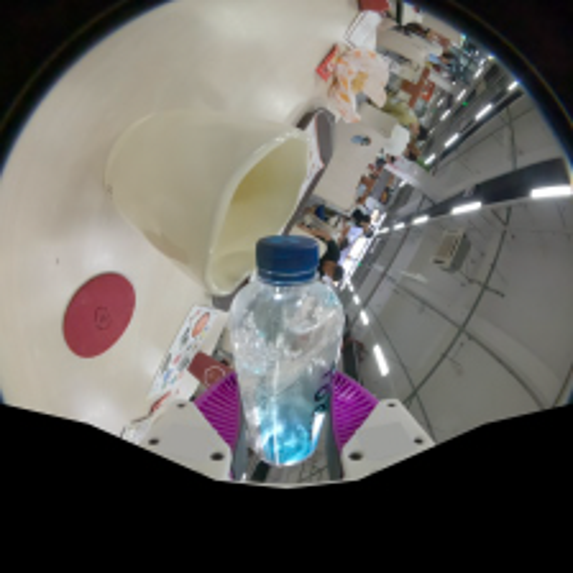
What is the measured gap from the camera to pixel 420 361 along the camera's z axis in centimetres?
352.8

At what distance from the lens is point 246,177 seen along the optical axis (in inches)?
5.23

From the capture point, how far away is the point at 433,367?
310.5cm

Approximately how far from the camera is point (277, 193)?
135mm

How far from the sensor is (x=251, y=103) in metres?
0.168

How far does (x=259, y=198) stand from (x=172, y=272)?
15.2 centimetres

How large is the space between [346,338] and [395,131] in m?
6.522

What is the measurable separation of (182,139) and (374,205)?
794.6 centimetres

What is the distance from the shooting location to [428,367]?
3.240m

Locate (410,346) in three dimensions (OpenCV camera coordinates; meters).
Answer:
(2.588, 1.293, 4.081)

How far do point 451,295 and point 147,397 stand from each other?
4.660 m

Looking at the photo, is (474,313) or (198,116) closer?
(198,116)

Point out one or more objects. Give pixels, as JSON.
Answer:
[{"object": "blue cap", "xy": [290, 259]}, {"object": "pale tabletop", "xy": [103, 180]}, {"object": "clear plastic water bottle", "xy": [285, 359]}]

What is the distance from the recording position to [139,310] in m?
0.201

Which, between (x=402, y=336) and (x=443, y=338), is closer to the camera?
(x=443, y=338)

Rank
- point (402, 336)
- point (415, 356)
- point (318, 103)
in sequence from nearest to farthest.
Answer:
1. point (318, 103)
2. point (415, 356)
3. point (402, 336)

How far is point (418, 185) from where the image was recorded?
5454 mm

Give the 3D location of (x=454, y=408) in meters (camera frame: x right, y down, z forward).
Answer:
(2.397, 1.771, 2.116)
